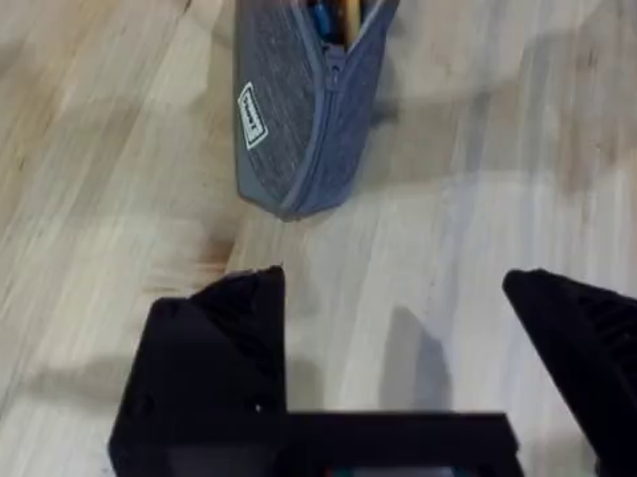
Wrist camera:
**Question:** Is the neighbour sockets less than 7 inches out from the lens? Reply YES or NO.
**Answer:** I can't find the neighbour sockets in this picture.

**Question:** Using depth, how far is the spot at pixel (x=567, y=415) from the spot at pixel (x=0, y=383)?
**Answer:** About 14.0 inches.

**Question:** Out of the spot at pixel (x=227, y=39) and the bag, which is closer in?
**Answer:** The bag is closest.

